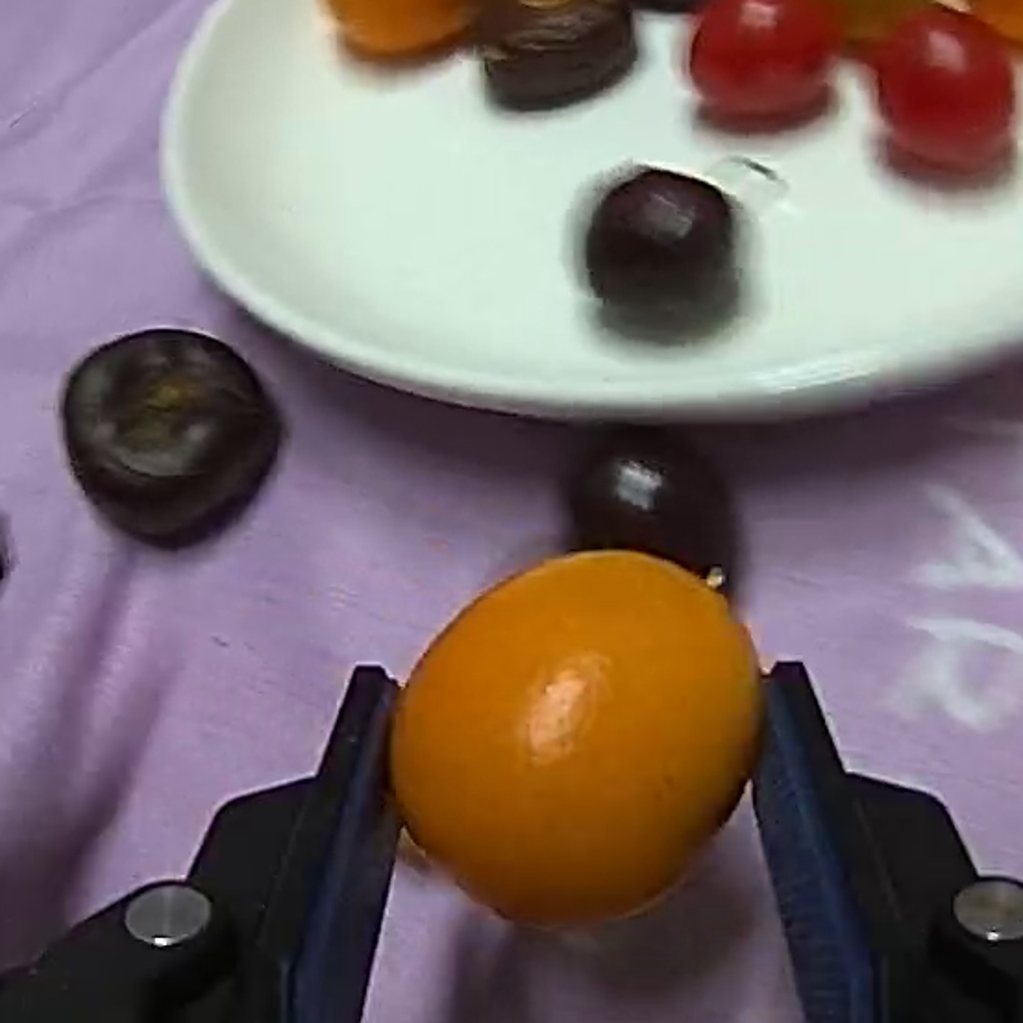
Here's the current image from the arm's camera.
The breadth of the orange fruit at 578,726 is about 1.3 inches.
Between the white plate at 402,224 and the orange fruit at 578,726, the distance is 6.4 inches.
